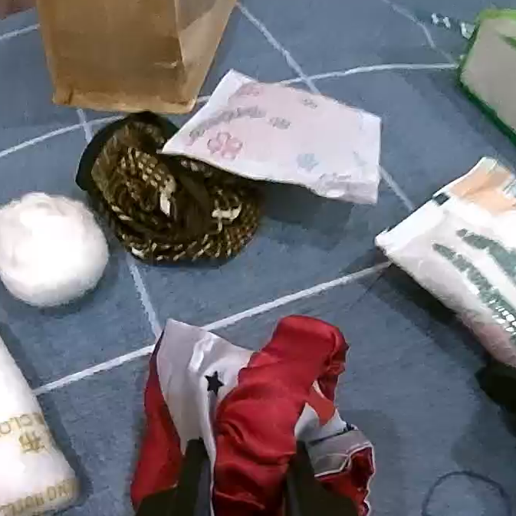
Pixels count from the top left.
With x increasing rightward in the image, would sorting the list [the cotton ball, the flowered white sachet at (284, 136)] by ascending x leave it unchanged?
yes

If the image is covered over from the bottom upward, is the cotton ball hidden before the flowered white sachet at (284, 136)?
yes

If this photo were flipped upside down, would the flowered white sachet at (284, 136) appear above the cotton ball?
no

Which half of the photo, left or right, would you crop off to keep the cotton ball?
right

